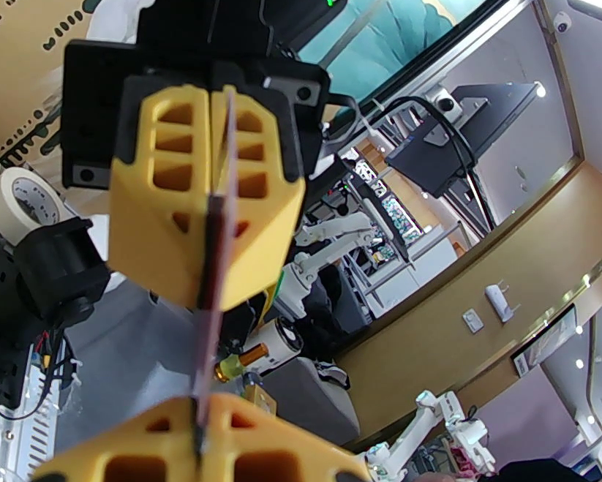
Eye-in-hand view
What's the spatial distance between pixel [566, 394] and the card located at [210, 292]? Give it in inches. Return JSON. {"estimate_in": 189.7}
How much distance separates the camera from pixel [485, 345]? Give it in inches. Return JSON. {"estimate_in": 115.7}
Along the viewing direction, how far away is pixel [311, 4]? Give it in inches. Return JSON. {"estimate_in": 8.8}
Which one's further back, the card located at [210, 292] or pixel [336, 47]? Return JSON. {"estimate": "pixel [336, 47]"}
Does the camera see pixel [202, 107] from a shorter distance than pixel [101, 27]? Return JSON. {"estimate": true}
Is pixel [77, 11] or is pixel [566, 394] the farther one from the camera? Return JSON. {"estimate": "pixel [566, 394]"}
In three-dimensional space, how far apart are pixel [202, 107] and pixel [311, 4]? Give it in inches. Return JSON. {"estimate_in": 4.8}
